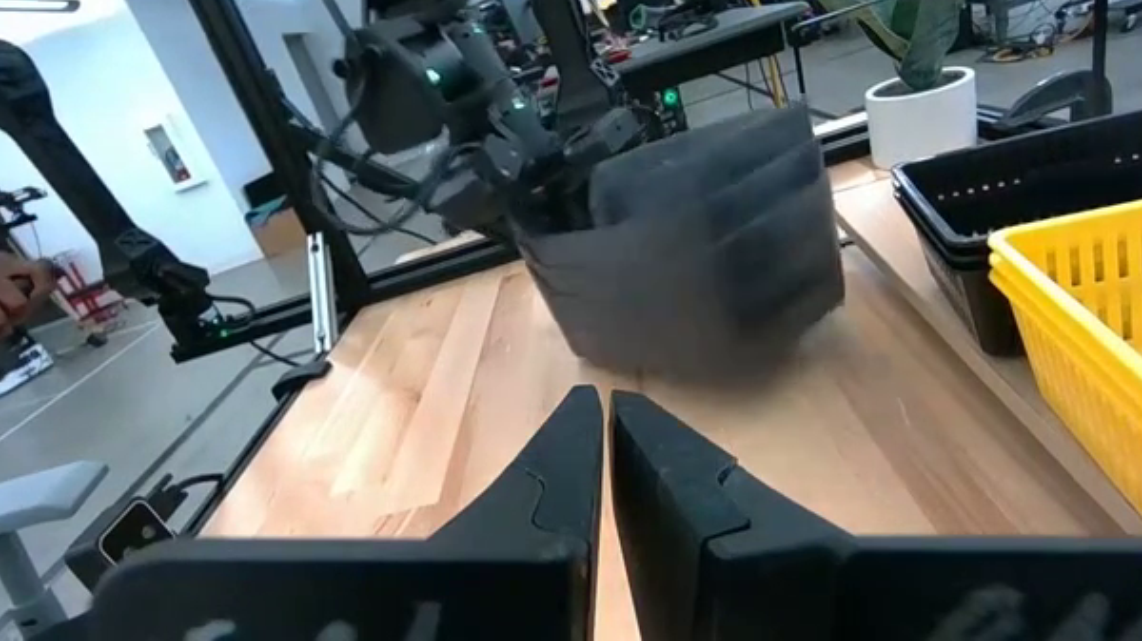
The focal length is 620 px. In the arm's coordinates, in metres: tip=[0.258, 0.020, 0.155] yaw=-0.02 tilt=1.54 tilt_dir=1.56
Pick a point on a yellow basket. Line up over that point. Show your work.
Yellow basket: pixel (1078, 263)
Spot straight below the gripper: below the picture
Offset right in the picture: about 0.173 m
Offset up in the picture: about 0.124 m
Picture right, in the arm's axes = (cos(yaw), sin(yaw)) = (cos(-0.02), sin(-0.02)) = (1.000, -0.020)
Picture up, in the arm's axes = (-sin(yaw), cos(yaw)) = (0.020, 1.000)
Move = offset right * picture right + offset up * picture up = 0.173 * (1.000, -0.020) + 0.124 * (0.020, 1.000) = (0.175, 0.121) m
New position = tip + move = (0.258, 0.020) + (0.175, 0.121) = (0.433, 0.141) m
Length of the move = sqrt(0.175^2 + 0.121^2) = 0.213 m
Lined up to begin with (within 0.02 m)? 0.213 >= 0.02, so no
